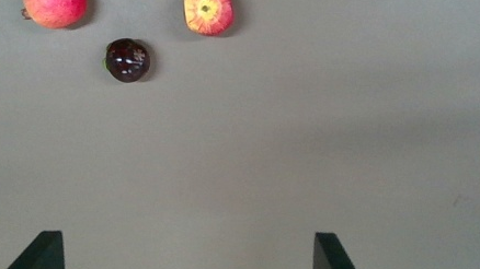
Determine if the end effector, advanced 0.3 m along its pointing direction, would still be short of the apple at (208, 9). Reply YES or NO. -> YES
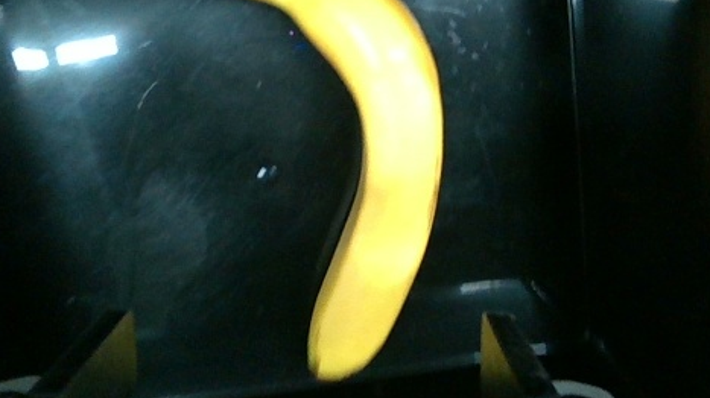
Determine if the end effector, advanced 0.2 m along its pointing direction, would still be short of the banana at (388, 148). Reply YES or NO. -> NO
